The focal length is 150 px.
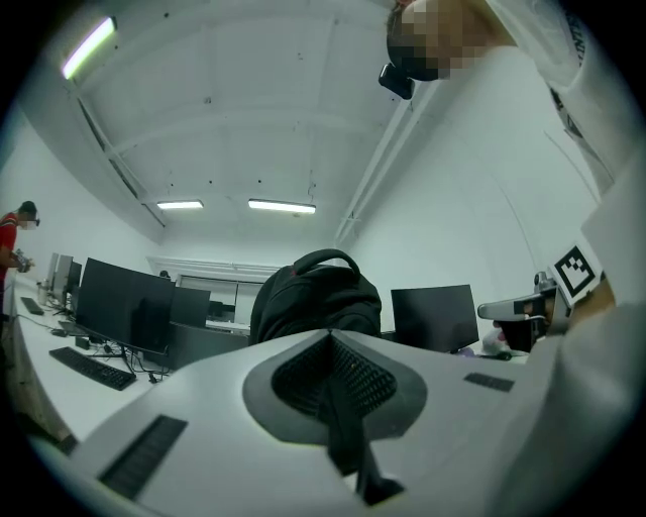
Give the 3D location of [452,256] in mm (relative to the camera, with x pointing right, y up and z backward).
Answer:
(1134, 2, -1122)

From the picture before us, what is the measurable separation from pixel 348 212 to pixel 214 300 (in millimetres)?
3797

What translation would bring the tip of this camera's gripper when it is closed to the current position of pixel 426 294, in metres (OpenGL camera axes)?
(0.504, -0.134, -0.565)

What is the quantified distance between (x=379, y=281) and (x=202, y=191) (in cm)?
391.2

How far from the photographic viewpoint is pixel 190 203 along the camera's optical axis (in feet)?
7.08

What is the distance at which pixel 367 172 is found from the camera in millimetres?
1783

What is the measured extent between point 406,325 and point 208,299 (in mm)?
1081

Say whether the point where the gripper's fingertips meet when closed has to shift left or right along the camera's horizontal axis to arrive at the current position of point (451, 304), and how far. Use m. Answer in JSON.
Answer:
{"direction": "right", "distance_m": 0.689}

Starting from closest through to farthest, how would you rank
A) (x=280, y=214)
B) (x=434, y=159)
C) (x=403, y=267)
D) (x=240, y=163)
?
(x=434, y=159)
(x=403, y=267)
(x=240, y=163)
(x=280, y=214)

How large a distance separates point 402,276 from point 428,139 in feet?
5.45

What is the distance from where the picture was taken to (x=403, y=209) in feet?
6.00

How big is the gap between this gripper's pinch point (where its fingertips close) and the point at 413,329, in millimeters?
712

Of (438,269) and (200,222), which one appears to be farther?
(200,222)

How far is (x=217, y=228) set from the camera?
11.241 ft

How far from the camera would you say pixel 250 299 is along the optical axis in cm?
345.1

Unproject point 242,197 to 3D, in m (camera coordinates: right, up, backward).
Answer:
(-1.684, 1.229, -2.792)

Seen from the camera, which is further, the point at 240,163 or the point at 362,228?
the point at 362,228

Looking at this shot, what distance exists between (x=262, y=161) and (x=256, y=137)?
1.377 ft

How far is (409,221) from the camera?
171.9 cm

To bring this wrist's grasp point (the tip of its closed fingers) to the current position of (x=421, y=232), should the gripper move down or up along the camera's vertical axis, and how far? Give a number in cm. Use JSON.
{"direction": "up", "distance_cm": 32.5}

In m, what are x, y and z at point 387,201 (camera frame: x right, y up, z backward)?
(0.973, 0.873, -2.209)

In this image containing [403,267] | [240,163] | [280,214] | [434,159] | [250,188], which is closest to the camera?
[434,159]

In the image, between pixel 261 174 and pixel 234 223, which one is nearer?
pixel 261 174

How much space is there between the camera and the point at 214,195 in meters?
2.66

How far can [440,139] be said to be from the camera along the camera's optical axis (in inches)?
43.26

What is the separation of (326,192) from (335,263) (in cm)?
157.7

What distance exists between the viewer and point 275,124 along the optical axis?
5.405 ft
